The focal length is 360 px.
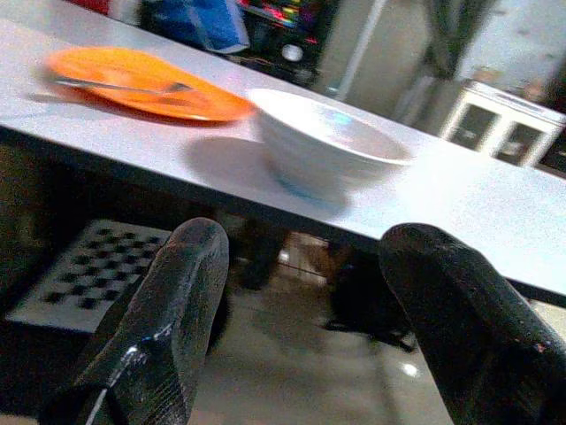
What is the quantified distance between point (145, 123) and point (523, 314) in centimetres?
34.5

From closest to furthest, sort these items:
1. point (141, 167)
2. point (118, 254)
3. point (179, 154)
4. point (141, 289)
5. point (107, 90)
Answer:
point (141, 289) → point (141, 167) → point (179, 154) → point (107, 90) → point (118, 254)

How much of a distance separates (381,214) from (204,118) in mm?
207

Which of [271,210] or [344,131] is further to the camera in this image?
[344,131]

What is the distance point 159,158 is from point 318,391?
0.85 m

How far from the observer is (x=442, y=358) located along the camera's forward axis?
0.08 m

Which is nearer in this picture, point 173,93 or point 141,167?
point 141,167

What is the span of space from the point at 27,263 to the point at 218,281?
2.912 feet

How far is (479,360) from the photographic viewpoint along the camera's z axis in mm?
64

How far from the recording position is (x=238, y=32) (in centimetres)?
99.4

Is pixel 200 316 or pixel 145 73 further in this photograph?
pixel 145 73

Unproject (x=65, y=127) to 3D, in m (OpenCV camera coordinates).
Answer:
(-0.172, -0.064, 0.283)

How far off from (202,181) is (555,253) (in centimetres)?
40.2

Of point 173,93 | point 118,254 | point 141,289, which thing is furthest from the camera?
point 118,254

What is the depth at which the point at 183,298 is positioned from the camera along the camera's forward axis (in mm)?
64

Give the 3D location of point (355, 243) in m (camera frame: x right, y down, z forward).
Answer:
(0.061, 0.030, 0.293)

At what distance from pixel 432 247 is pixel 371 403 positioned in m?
1.03

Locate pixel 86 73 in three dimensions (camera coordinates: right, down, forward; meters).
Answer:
(-0.215, -0.148, 0.392)

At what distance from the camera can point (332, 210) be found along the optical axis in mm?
302

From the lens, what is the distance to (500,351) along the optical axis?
59 millimetres

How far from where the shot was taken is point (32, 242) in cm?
81.8

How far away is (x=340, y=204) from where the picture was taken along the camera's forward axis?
1.043 feet

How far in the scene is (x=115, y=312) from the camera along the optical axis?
62mm
